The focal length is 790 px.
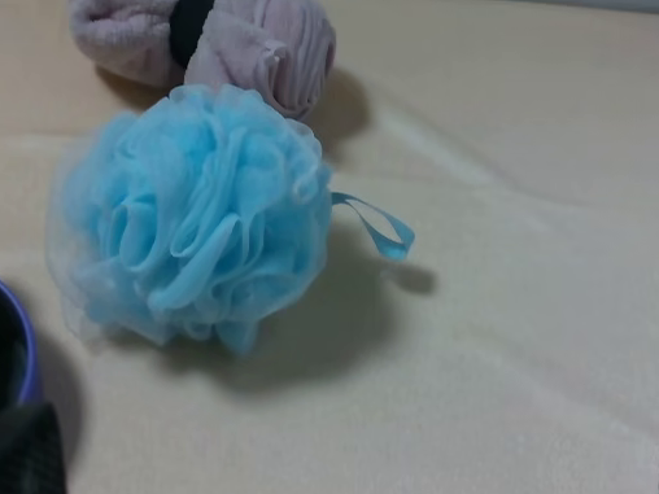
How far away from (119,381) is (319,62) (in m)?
0.235

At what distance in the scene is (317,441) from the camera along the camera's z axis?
1.305 feet

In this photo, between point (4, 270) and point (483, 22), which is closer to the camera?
point (4, 270)

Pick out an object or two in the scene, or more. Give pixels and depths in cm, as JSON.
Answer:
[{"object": "fluffy blue bath pouf", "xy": [190, 222], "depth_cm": 36.1}]

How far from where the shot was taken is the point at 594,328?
0.462m

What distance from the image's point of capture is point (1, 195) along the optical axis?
18.90 inches

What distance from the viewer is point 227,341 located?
1.346 ft

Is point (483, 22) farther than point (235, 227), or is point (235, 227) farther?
point (483, 22)

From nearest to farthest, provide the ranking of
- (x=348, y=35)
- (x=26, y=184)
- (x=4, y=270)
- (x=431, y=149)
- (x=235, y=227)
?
1. (x=235, y=227)
2. (x=4, y=270)
3. (x=26, y=184)
4. (x=431, y=149)
5. (x=348, y=35)

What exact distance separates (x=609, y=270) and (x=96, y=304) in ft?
1.003

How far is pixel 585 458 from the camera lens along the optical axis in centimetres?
40.8

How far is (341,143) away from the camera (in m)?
0.540

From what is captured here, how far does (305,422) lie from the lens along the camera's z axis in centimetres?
40.4

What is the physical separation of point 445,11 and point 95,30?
29.3cm

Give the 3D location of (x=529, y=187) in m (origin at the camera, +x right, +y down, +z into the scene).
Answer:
(0.135, -0.040, 0.532)

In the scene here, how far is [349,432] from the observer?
1.321ft

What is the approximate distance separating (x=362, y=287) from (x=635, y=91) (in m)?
0.301

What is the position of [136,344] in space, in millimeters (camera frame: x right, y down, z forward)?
(-102, 52, 423)
